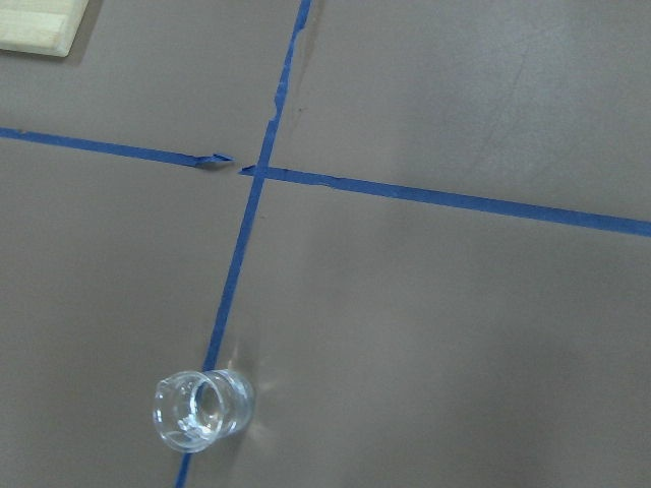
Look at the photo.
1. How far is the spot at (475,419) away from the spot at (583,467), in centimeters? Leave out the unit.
6.9
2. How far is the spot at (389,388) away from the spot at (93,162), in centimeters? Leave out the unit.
33.2
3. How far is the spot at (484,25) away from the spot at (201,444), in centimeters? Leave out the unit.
36.9
